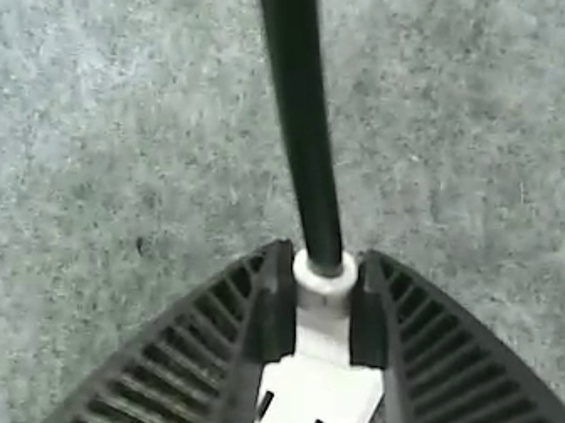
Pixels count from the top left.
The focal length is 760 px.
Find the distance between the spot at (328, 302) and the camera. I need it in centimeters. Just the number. 12.6
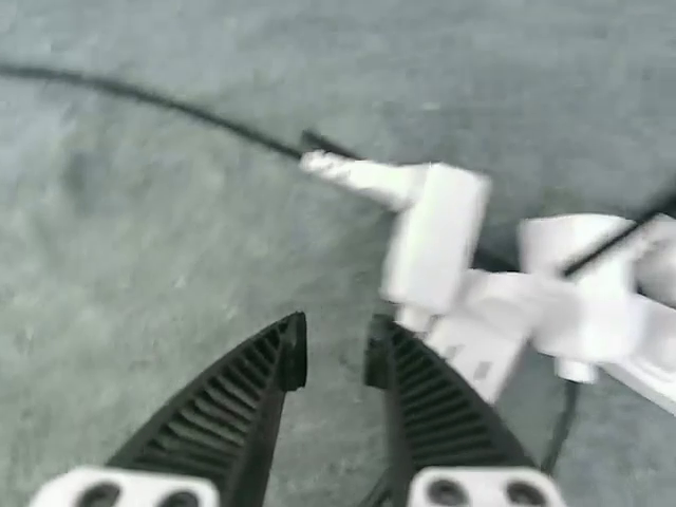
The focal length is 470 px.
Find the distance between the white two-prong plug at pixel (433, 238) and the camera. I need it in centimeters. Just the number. 15.9
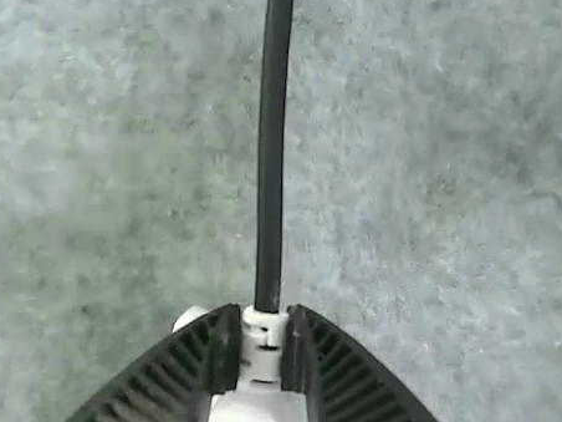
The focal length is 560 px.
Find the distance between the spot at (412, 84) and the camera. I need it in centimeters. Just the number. 20.1
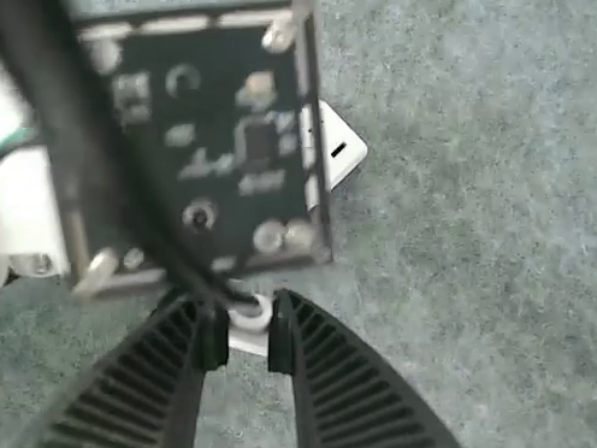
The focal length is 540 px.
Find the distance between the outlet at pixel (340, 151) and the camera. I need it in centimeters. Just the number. 19.9
